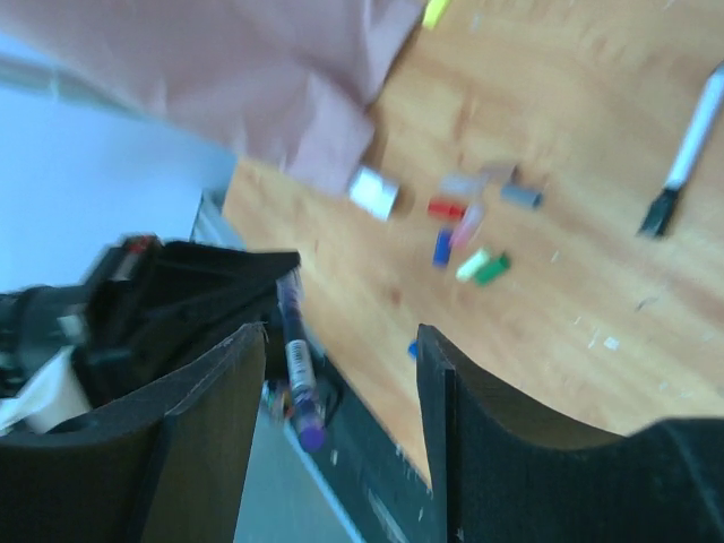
depth to pixel [716, 265]: 28.3 centimetres
pixel [359, 423] depth: 50.8 centimetres
nearer to lens (pixel [15, 236] / pixel [663, 376]): Pixel [663, 376]
pixel [104, 184] distance from viewpoint: 64.1 centimetres
pixel [439, 226] depth estimate: 43.0 centimetres
depth to pixel [441, 162]: 42.8 centimetres
